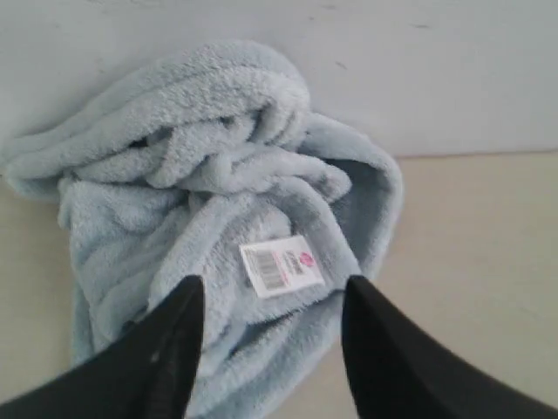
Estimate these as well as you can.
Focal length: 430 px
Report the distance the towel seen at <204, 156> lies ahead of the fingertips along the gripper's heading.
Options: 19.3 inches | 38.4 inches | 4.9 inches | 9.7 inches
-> 4.9 inches
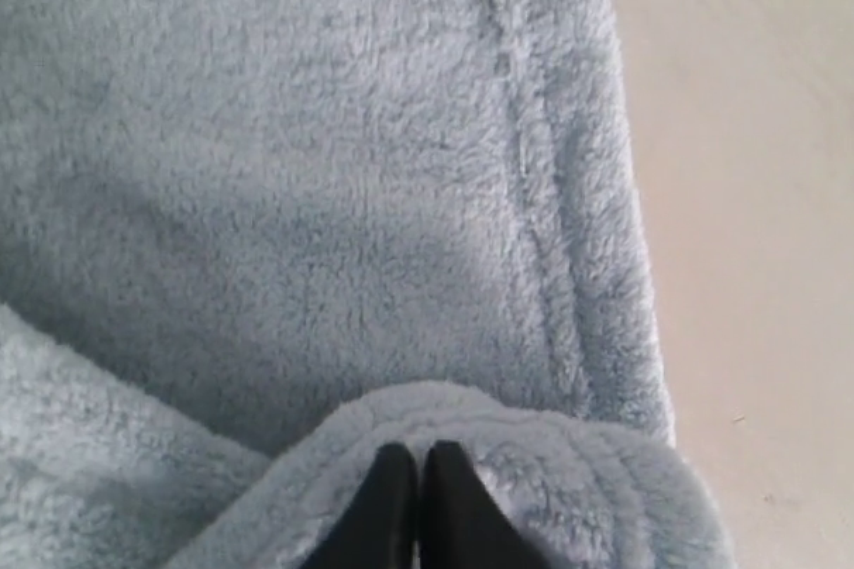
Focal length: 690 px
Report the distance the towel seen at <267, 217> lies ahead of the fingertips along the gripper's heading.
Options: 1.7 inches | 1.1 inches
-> 1.7 inches
